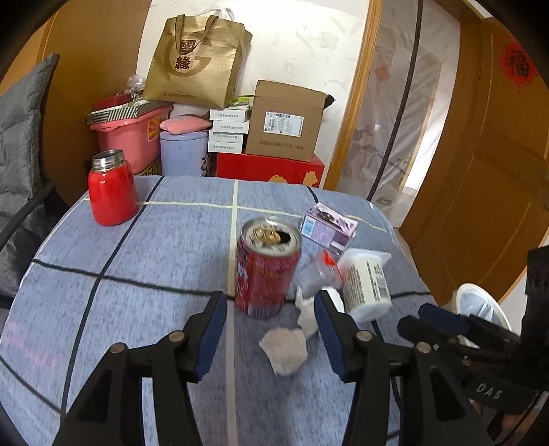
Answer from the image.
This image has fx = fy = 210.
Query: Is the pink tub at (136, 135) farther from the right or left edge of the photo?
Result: Right
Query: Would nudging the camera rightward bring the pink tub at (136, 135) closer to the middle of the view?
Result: No
